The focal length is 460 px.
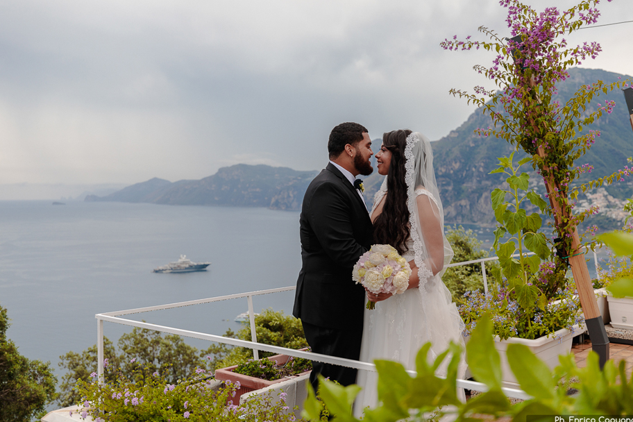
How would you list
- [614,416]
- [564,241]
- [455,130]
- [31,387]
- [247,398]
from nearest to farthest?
1. [614,416]
2. [247,398]
3. [564,241]
4. [31,387]
5. [455,130]

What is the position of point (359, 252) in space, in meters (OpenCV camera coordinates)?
(0.25, 0.24, 2.61)

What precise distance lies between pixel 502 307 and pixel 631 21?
5508 mm

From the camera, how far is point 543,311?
356 centimetres

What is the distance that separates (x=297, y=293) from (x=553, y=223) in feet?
6.42

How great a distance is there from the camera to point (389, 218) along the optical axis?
2.85 metres

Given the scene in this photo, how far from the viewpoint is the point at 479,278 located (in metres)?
9.89

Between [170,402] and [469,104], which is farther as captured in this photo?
[469,104]

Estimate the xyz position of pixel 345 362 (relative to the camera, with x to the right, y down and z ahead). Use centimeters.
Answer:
(11, 59, 179)

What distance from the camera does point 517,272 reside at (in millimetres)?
3377

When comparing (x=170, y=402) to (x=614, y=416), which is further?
(x=170, y=402)

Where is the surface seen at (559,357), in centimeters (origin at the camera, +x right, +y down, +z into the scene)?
(18, 11, 34)

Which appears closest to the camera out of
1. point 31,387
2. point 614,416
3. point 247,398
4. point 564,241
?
point 614,416

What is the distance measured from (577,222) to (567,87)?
5597cm

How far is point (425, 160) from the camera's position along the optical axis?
112 inches

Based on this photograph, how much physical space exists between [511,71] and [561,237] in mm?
1262

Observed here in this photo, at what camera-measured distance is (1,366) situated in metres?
15.6

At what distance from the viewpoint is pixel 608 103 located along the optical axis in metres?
3.20

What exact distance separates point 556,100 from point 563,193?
69 cm

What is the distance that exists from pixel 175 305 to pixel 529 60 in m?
2.95

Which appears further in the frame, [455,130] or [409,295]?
[455,130]

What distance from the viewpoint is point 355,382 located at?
2801 mm

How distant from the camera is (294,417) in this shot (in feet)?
7.93
